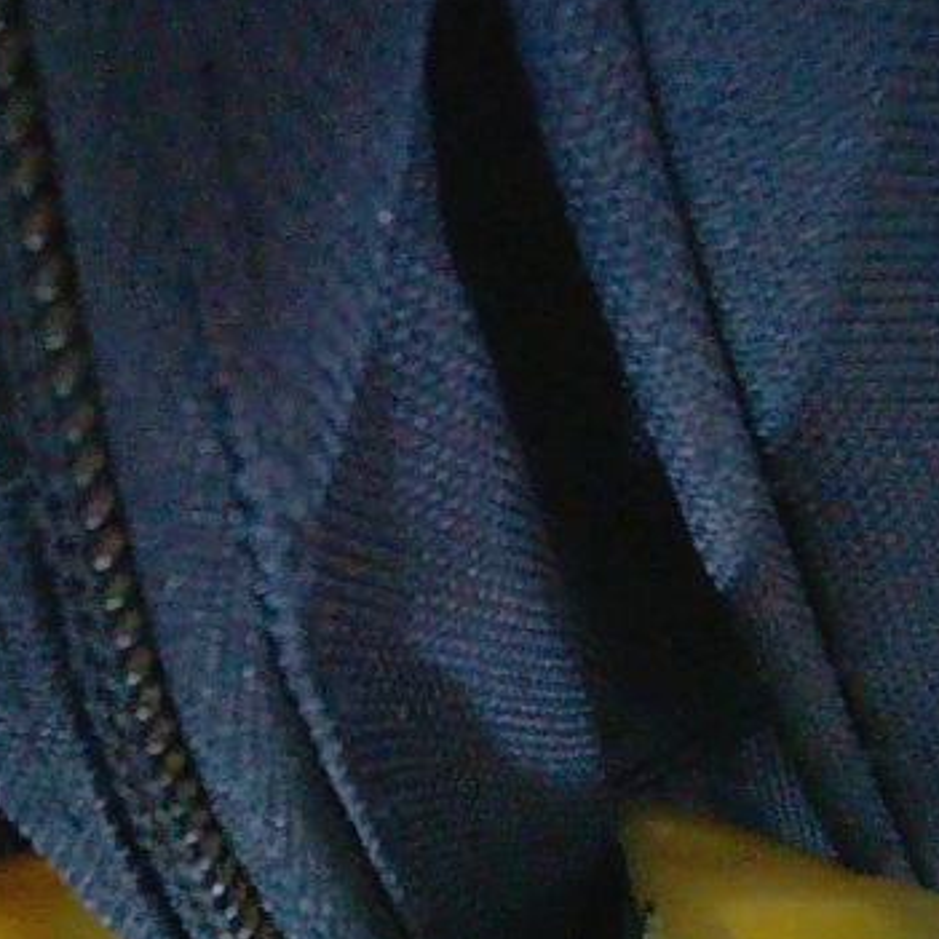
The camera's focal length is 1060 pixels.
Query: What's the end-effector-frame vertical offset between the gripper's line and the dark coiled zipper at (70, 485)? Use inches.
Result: 1.7 in up.
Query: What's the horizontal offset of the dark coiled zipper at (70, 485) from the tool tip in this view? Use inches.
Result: 0.6 in to the left.
